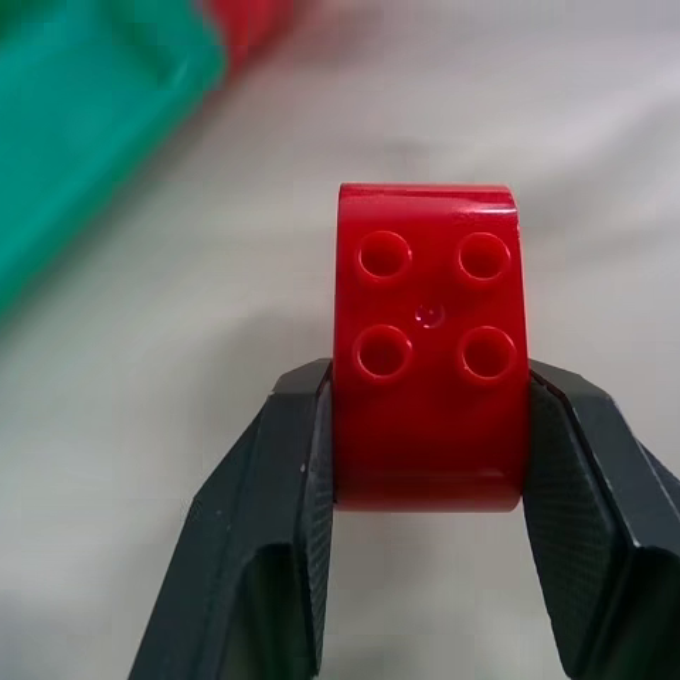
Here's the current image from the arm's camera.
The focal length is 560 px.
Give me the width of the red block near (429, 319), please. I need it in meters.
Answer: 0.03
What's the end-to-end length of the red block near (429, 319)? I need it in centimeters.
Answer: 6
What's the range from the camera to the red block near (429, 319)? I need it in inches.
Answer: 4
